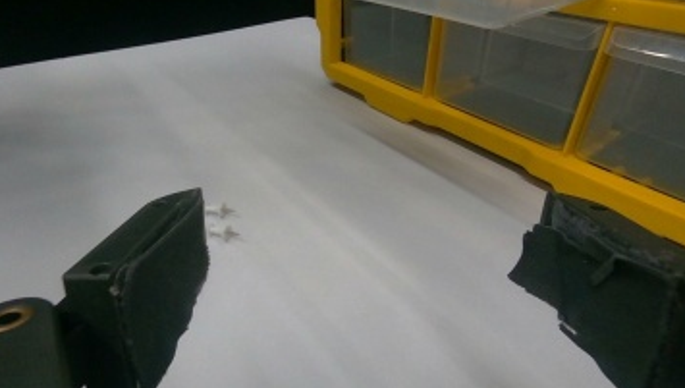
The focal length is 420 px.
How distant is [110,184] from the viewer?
292 mm

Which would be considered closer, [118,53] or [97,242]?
[97,242]

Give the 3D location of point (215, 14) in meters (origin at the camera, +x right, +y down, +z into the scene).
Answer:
(-0.234, -0.329, 0.756)

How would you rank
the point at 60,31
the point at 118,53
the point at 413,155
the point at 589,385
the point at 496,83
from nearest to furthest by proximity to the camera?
1. the point at 589,385
2. the point at 496,83
3. the point at 413,155
4. the point at 118,53
5. the point at 60,31

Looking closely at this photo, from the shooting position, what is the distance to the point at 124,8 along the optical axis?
70.9 cm

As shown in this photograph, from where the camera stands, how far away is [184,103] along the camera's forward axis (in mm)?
407

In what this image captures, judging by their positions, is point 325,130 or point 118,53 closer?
point 325,130

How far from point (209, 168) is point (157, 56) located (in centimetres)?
30.8

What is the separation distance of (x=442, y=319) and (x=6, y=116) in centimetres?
42.7

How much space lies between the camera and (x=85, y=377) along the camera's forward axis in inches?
2.64

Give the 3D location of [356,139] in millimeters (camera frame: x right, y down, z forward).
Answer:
(11, -44, 344)

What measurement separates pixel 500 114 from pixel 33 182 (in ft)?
1.119

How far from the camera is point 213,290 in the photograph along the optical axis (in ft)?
0.700

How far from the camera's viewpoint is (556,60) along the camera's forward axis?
0.258m

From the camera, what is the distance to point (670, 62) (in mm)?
208

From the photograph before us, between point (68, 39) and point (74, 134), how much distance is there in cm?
49.1

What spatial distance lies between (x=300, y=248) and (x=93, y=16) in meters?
0.706

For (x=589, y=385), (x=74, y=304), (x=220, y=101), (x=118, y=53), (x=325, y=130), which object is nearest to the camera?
(x=74, y=304)

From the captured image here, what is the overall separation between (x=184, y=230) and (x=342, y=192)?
0.202 m

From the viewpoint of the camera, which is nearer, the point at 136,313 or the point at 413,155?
the point at 136,313

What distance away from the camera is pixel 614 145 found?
250mm

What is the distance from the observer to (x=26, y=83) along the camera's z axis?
1.468 ft

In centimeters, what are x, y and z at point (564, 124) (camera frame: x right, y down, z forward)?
(14.0, -4.4, 26.9)
